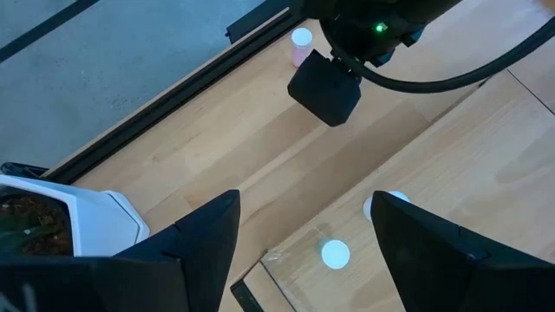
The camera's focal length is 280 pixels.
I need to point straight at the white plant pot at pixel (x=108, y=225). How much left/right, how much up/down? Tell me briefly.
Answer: Approximately 19.2 cm to the left and 11.2 cm down.
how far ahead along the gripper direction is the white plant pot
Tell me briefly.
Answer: About 15.6 cm along the axis.
